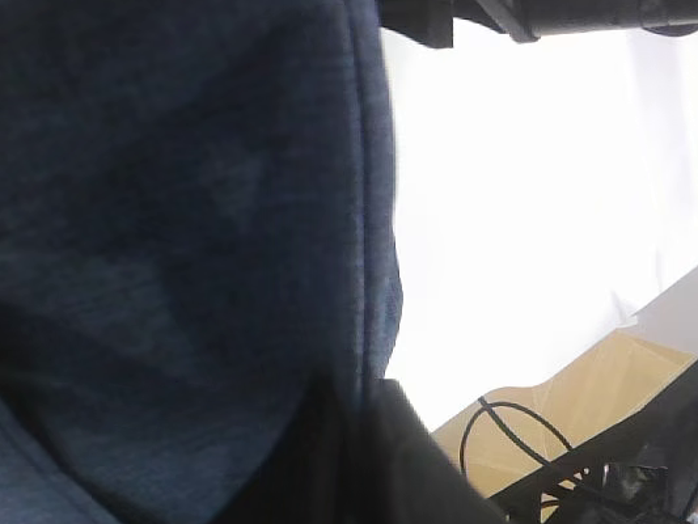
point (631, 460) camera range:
21 in
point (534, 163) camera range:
18 in
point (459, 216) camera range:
16 in
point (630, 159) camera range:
20 in
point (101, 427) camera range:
5 in
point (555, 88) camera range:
18 in
